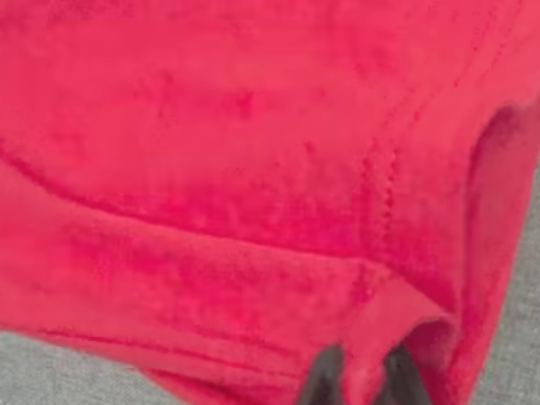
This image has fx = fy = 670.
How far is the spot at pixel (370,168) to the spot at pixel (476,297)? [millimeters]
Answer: 32 mm
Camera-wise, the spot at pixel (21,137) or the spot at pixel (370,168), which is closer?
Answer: the spot at pixel (370,168)
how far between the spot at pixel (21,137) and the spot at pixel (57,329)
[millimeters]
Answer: 44 mm
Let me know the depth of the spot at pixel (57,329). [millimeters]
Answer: 149 mm
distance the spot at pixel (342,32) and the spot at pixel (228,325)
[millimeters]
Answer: 62 mm
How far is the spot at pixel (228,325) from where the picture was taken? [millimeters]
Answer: 132 mm
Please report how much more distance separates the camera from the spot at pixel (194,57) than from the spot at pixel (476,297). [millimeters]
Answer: 24 mm
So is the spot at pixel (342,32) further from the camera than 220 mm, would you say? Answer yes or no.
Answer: no
